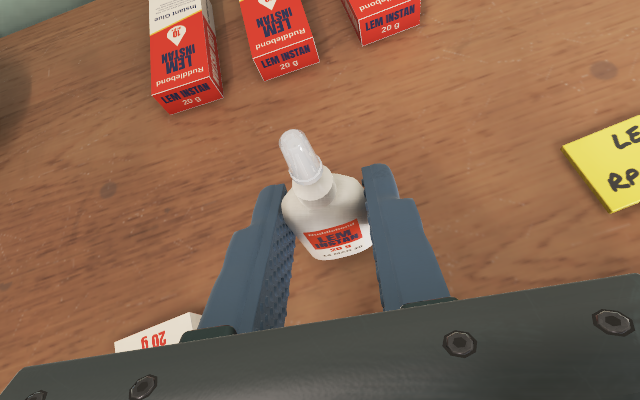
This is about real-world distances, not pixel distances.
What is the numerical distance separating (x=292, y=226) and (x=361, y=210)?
0.024 metres

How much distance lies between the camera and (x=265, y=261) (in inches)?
4.24

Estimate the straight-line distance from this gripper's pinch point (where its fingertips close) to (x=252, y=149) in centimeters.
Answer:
10.5

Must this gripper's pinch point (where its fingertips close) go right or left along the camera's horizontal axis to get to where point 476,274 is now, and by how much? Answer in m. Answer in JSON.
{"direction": "right", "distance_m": 0.072}

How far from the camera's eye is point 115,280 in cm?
22.6

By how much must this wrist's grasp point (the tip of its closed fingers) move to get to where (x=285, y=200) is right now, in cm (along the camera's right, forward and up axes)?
(-1.5, -2.3, -0.2)

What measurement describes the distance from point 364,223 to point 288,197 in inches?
1.27

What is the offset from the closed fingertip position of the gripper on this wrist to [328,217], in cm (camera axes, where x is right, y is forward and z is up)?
(0.0, -2.5, -0.7)

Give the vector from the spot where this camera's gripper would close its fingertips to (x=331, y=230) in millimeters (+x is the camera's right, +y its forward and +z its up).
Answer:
(1, -15, -12)

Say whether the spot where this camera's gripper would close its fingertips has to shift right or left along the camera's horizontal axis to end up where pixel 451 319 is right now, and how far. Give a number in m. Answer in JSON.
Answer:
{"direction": "right", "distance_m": 0.017}

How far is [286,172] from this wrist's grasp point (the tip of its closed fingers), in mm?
83

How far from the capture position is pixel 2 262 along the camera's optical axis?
24.8 cm

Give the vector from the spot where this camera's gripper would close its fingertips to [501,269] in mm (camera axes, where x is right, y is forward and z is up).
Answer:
(84, 33, -35)

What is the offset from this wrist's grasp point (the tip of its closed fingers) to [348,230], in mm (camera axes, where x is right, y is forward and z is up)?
(7, -11, -13)

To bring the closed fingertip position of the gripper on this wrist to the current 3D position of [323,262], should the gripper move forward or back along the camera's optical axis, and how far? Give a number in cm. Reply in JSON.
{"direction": "forward", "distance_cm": 5.2}

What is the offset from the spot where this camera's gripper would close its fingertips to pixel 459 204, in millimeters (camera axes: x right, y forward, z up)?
(70, 49, -4)

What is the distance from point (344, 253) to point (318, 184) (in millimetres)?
59

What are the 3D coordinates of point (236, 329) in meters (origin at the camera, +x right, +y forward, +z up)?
(-0.019, 0.087, -0.029)

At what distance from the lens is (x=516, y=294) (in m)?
0.061

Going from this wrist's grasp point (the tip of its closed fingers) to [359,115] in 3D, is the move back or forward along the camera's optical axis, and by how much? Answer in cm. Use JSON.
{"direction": "forward", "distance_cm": 8.4}
